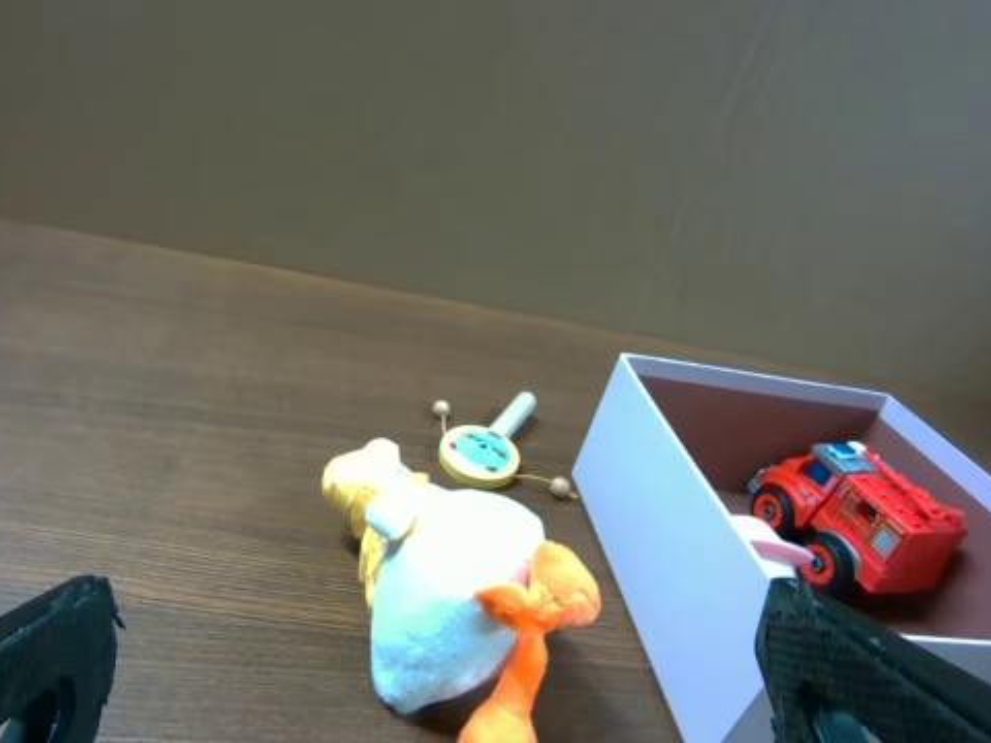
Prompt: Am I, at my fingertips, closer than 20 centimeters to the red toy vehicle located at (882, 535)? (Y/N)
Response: N

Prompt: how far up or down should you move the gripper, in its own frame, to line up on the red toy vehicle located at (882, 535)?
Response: down: 16.0 centimeters

